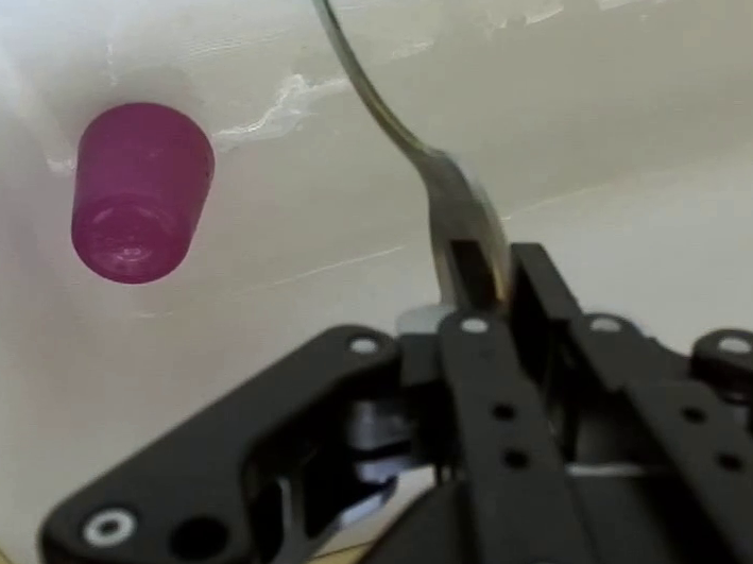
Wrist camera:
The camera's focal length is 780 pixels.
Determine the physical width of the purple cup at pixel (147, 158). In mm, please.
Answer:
Around 66 millimetres across.
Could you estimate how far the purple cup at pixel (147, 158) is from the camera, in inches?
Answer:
Maybe 15.7 inches.
